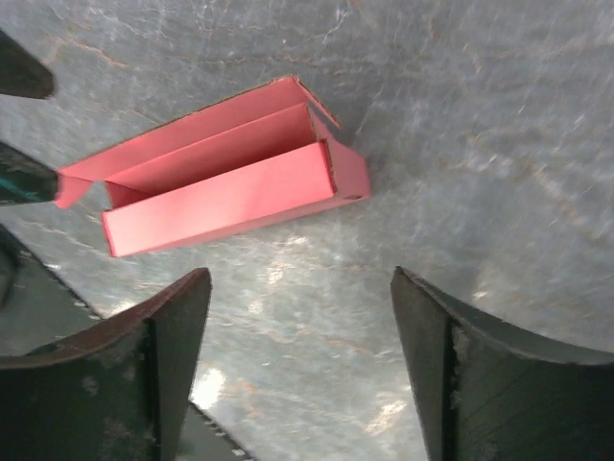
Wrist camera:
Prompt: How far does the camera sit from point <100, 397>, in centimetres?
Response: 7.3 centimetres

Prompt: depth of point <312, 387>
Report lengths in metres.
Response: 0.245 metres

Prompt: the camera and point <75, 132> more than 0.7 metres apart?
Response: nope

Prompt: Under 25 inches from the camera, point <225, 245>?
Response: yep

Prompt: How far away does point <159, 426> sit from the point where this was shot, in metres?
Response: 0.102 metres

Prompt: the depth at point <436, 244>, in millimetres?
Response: 216 millimetres

